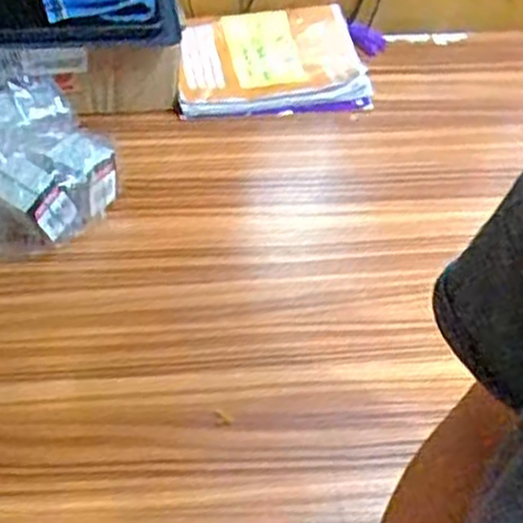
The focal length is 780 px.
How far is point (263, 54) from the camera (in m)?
0.811
